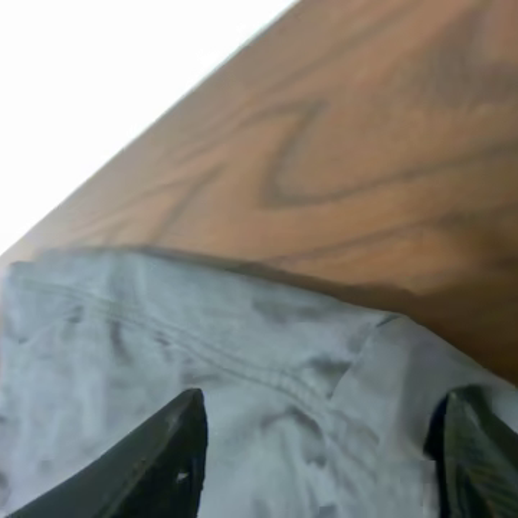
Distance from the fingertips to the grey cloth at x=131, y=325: 8.7 inches.
